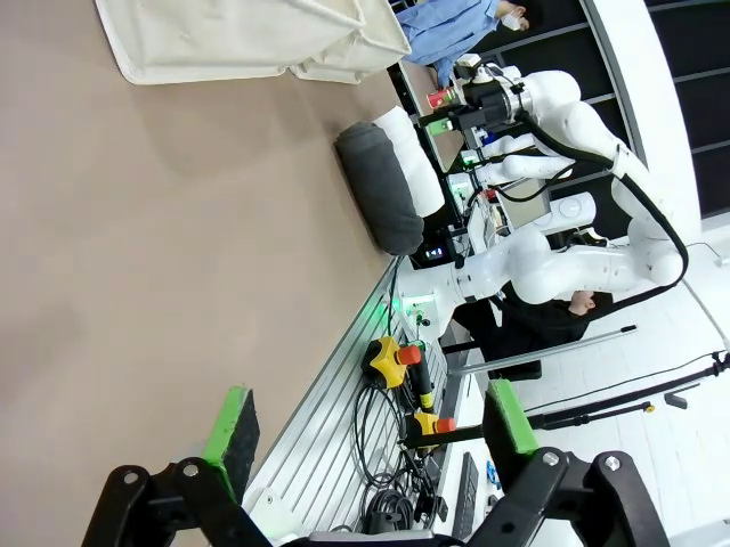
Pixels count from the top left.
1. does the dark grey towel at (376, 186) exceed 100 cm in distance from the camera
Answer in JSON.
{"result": false}
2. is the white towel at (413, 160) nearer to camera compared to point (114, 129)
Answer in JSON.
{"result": false}
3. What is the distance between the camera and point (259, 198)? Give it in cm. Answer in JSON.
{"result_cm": 40.4}
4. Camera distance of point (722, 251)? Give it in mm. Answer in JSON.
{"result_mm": 2955}
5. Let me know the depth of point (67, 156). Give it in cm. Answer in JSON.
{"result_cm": 21.7}
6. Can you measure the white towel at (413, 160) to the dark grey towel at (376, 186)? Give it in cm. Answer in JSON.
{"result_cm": 18.8}
